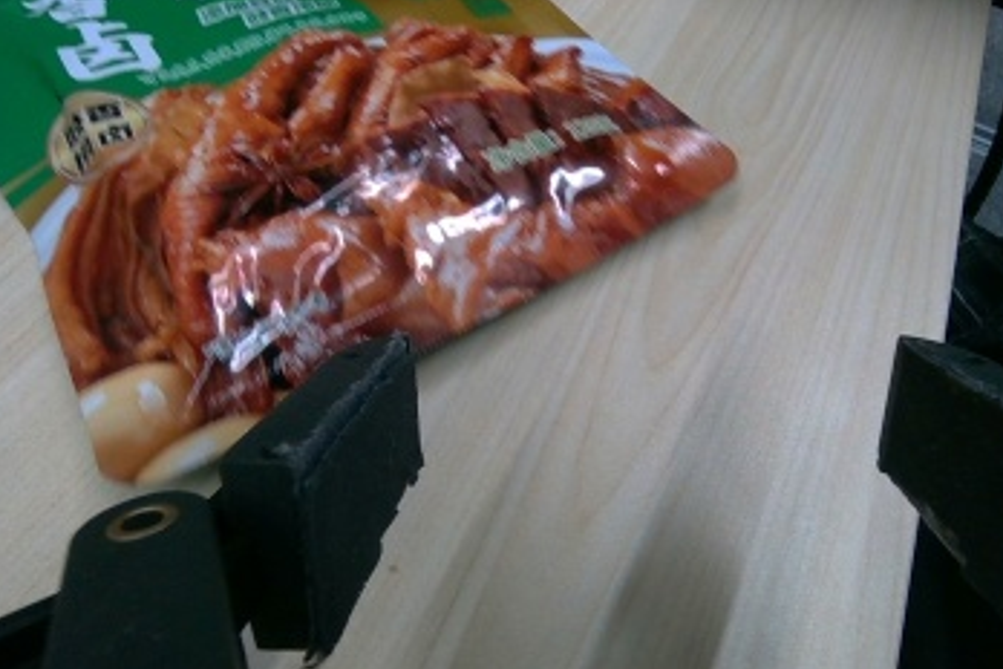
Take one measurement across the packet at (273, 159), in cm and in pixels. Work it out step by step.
Real size: about 15.3 cm
Edge pixels: (39, 249), (588, 40)
Size in pixels = sqrt((588 - 39)^2 + (249 - 40)^2) = 587 px
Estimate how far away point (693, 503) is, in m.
0.138
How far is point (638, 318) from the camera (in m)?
0.159
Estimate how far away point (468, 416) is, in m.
0.140
